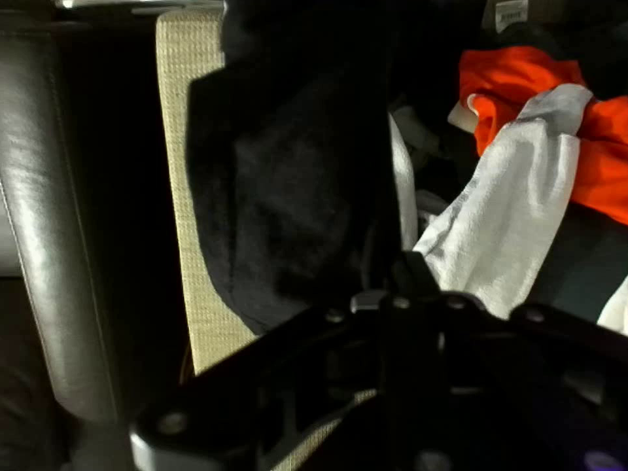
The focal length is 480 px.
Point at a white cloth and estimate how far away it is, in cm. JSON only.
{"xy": [483, 246], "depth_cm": 50.0}
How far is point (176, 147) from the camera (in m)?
0.58
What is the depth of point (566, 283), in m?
0.53
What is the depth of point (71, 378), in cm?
75.8
